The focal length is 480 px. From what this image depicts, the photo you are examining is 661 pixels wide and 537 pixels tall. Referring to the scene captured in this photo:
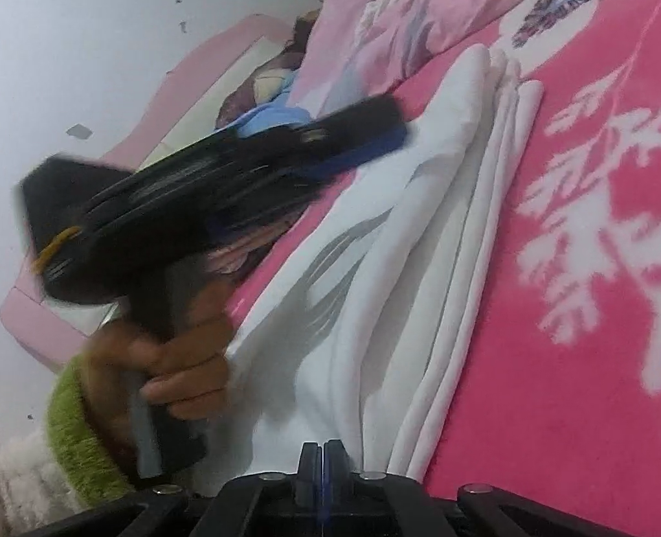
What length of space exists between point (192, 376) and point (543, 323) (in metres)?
0.17

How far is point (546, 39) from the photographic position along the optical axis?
0.30 m

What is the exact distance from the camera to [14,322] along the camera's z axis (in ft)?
3.94

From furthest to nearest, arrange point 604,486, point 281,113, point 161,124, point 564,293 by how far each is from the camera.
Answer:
point 161,124, point 281,113, point 564,293, point 604,486

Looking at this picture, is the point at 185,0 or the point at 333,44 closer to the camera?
the point at 333,44

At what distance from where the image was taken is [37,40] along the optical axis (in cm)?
144.1

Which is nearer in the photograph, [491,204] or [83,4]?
[491,204]

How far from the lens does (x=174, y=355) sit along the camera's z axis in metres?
0.23

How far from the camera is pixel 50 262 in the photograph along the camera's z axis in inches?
8.49

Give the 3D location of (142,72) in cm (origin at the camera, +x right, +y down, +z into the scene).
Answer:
(-67.3, -73.3, 157.0)

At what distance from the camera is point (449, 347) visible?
0.488ft

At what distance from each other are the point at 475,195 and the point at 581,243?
0.06 m

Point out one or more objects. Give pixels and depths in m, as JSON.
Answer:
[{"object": "green-cuffed fleece sleeve", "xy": [78, 433], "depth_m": 0.266}, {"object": "pink flowered bedspread", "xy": [654, 219], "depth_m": 0.111}, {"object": "white garment", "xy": [395, 297], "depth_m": 0.178}]

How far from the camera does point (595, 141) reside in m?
0.16

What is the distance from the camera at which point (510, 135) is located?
0.689 ft

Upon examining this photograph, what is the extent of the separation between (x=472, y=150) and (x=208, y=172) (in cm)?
11.8

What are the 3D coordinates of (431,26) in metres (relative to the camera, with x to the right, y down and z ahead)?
(0.137, -0.339, 0.601)
